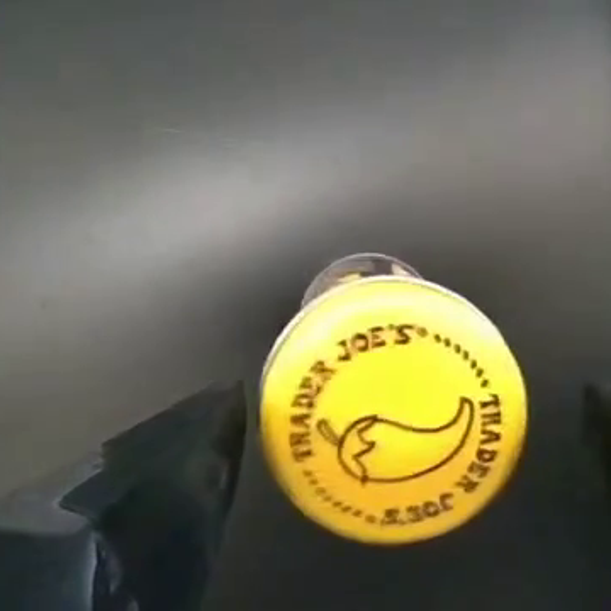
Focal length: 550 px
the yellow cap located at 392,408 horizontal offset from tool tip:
0.6 centimeters to the left
